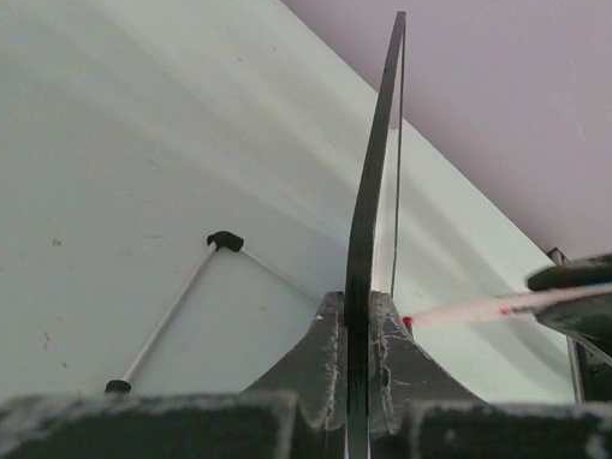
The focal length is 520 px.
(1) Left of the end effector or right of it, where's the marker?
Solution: Right
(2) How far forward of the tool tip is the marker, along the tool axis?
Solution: 3.7 centimetres
